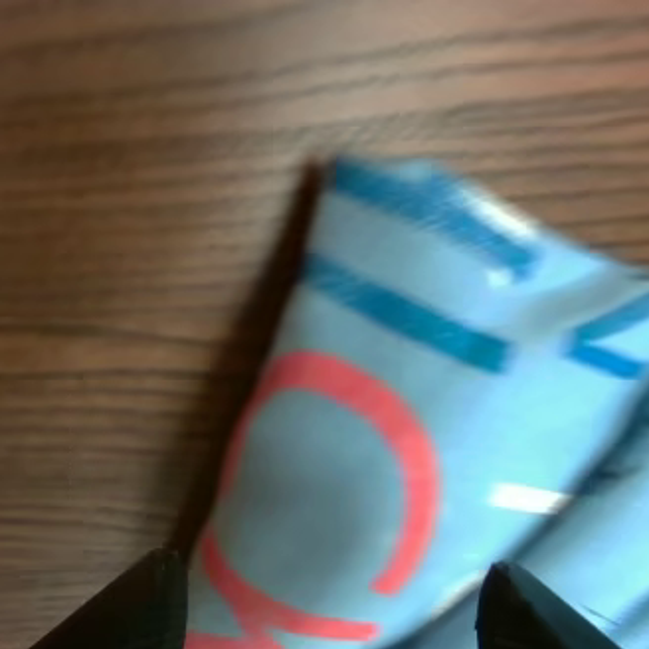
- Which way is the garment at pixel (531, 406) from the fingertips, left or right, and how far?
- 4.3 cm right
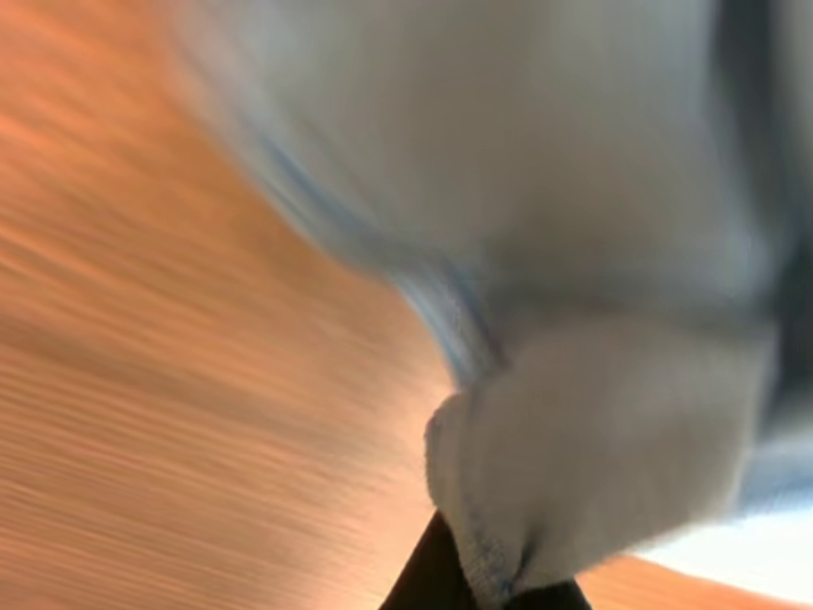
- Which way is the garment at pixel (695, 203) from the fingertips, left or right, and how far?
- 4.3 cm right
